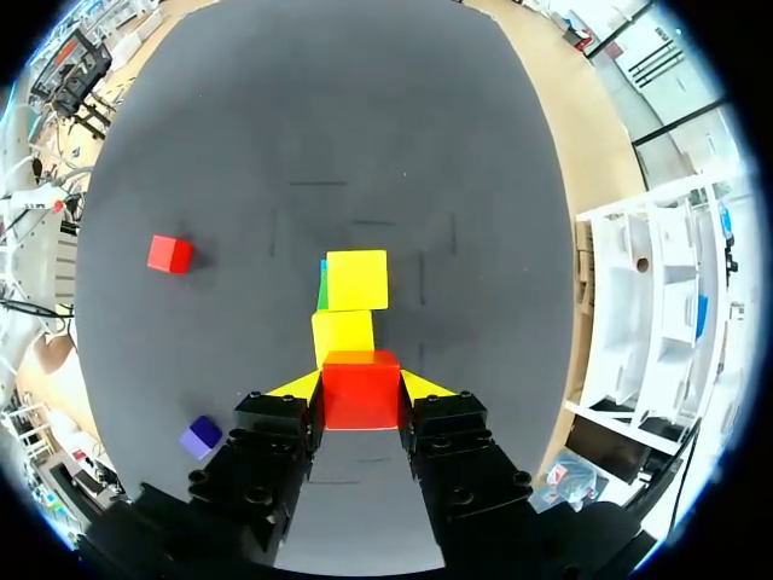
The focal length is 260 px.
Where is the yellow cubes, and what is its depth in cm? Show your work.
Pixel: (356, 279)
Opposite edges: (326, 280), (387, 280)
Size in the image = 387 − 326 = 61 px
Physical size ≈ 3.0 cm
Depth = focal length × physical size ÷ size in the image = 260 × 3.0 ÷ 61 = 12.8 cm
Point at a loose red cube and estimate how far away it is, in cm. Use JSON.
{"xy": [170, 253], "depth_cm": 16.8}
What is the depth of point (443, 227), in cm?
22.3
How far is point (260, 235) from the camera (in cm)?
20.6
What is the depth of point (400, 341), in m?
0.215
